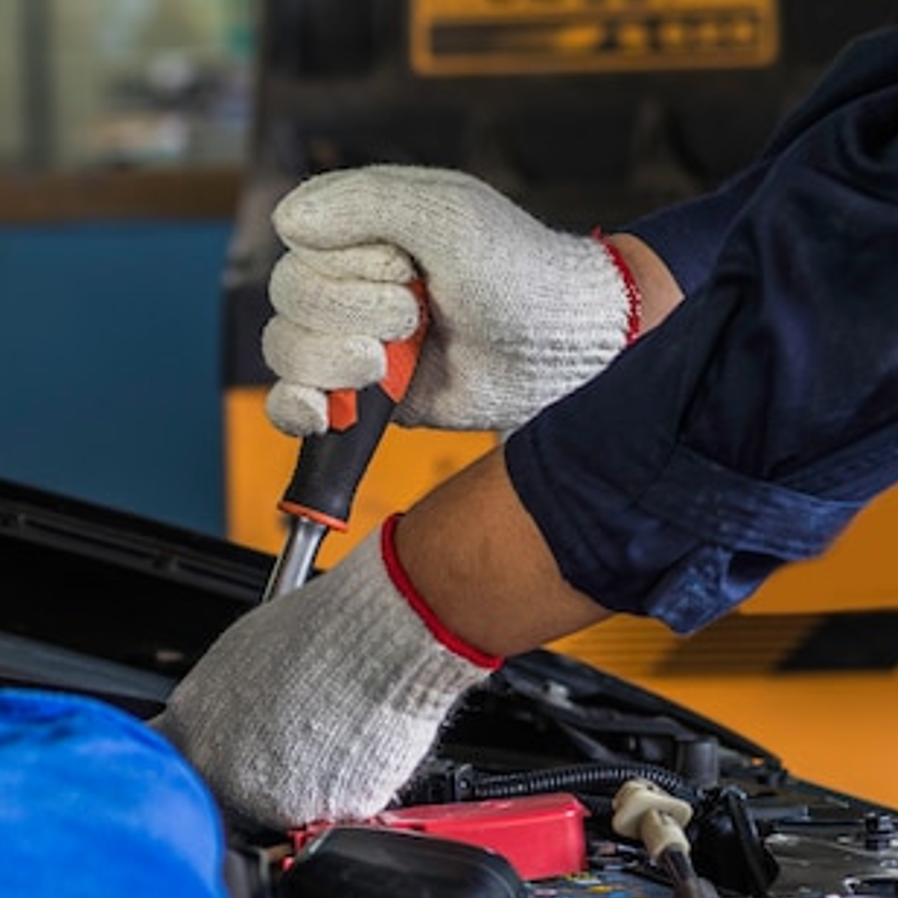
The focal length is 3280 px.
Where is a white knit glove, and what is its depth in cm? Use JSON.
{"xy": [476, 298], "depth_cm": 122.5}
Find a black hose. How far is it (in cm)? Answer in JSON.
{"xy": [578, 782], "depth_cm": 125.6}
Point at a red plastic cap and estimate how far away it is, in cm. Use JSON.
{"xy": [508, 829], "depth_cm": 118.3}
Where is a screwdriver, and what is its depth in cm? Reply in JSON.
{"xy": [342, 459], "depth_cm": 127.4}
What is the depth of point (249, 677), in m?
1.195
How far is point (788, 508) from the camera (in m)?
1.109
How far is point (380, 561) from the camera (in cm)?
117.3
